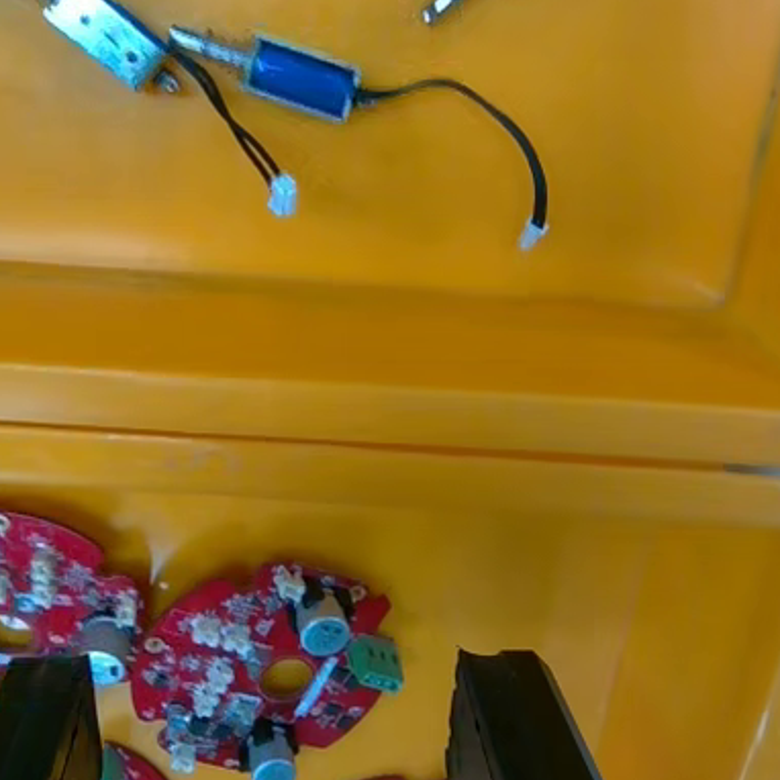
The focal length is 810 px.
Planning a pinch grasp on the green connector at pixel 372,662: how wide is it, in cm? Best guess: 1.7 cm.
